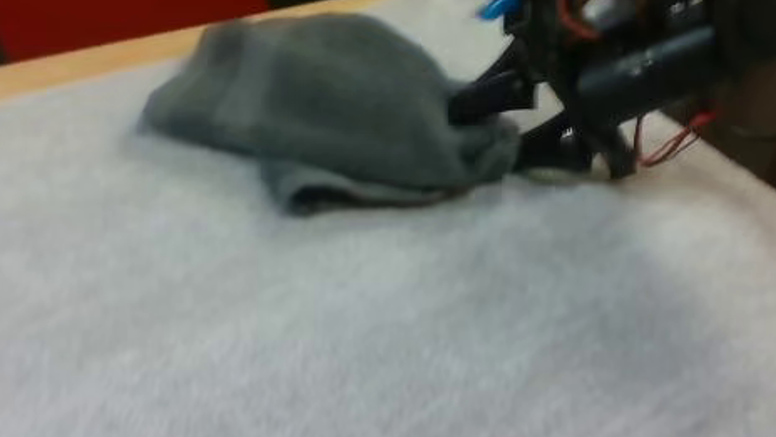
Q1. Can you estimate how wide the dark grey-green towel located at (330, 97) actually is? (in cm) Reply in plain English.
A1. Measured across, the dark grey-green towel located at (330, 97) comes to 19.8 cm.

